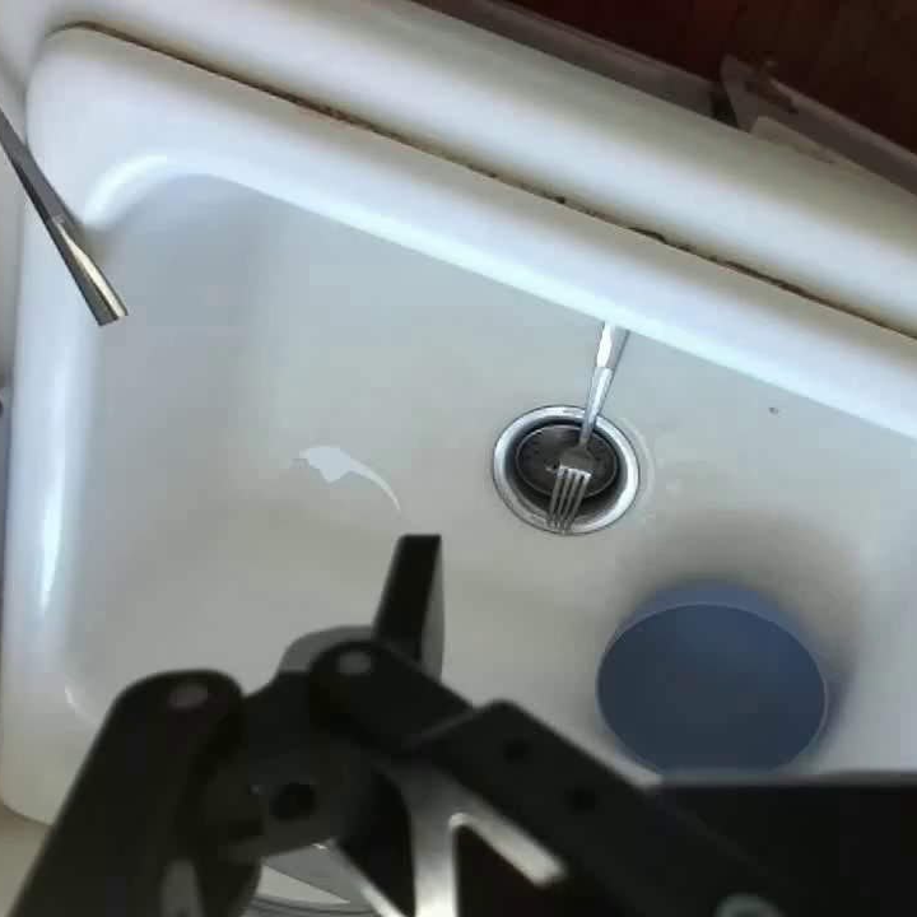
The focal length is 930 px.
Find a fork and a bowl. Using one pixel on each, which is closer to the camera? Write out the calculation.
Fork: pixel (42, 192), depth: about 45.1 cm
Bowl: pixel (713, 688), depth: about 74.3 cm
Depths: 45.1 < 74.3
Answer: fork
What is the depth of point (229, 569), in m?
0.77
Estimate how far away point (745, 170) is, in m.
0.41
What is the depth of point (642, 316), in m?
0.44
